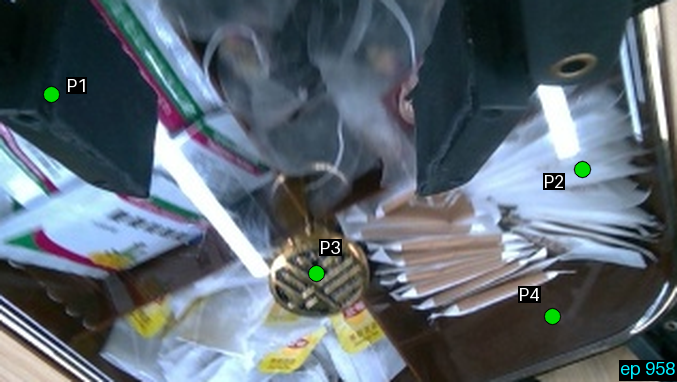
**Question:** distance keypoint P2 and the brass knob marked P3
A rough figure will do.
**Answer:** 0.11 m

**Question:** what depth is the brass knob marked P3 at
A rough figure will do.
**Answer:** 0.15 m

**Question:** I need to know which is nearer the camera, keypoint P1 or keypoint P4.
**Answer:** keypoint P1

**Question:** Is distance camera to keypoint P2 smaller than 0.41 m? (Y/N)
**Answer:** Y

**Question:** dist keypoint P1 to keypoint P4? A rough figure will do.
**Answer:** 0.23 m

